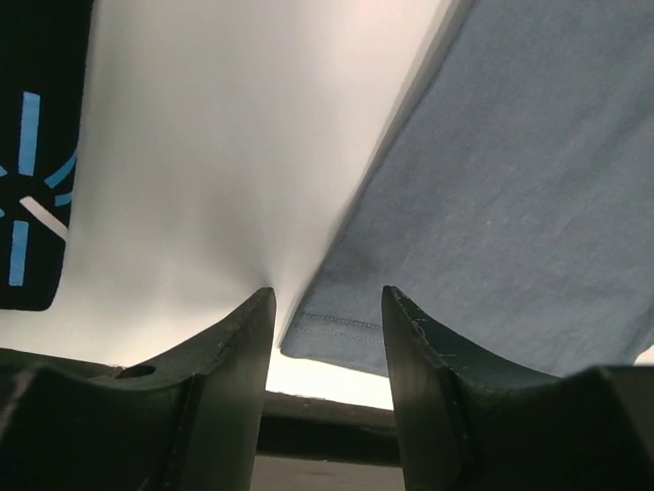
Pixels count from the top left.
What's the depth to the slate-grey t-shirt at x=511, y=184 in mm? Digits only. 154
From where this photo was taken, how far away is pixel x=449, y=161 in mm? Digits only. 143
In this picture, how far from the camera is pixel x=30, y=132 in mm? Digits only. 101
